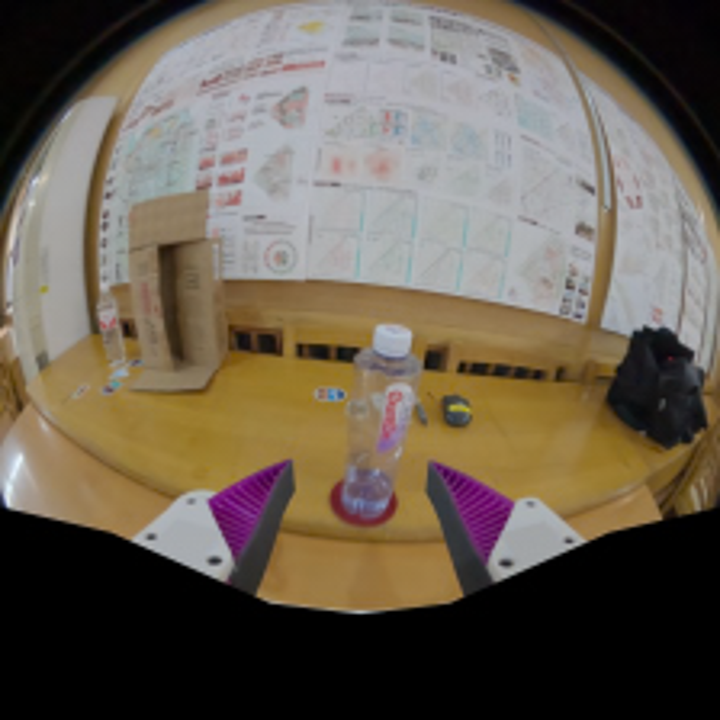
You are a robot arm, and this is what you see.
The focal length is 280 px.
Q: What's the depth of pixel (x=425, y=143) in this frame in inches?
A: 19.8 inches.
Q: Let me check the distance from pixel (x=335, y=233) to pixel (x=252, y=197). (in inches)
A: 9.2 inches.
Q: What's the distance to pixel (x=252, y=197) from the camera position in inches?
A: 22.4 inches.
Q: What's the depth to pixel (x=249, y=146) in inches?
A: 20.1 inches.
